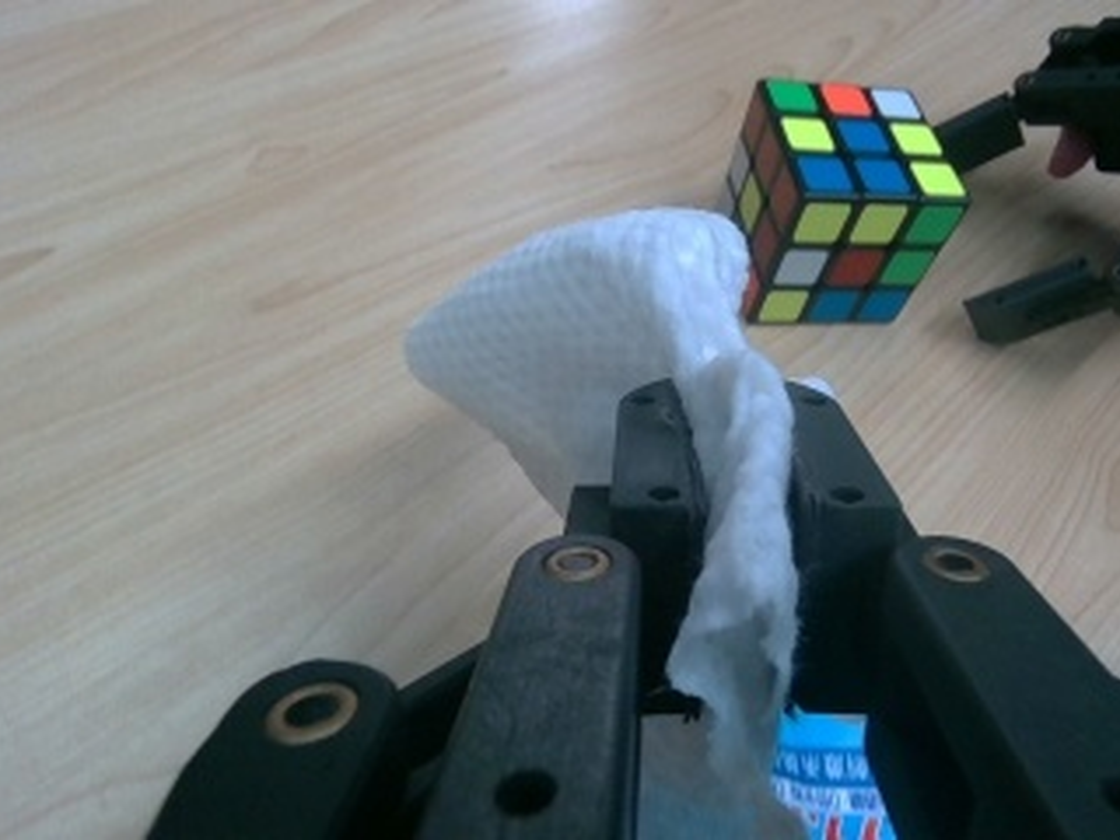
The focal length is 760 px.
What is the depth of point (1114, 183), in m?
0.347
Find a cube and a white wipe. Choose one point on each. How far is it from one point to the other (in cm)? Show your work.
Cube: at (845, 201), depth ≈ 21.9 cm
White wipe: at (596, 313), depth ≈ 12.1 cm
Gap in the image plane ≈ 7.9 cm
Depth gap = 21.9 − 12.1 = 9.8 cm
Total distance = √(gap in the image plane² + depth gap²) = √(7.9² + 9.8²) = 12.6 cm
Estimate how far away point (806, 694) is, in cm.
8.4
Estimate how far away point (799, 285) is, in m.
0.245
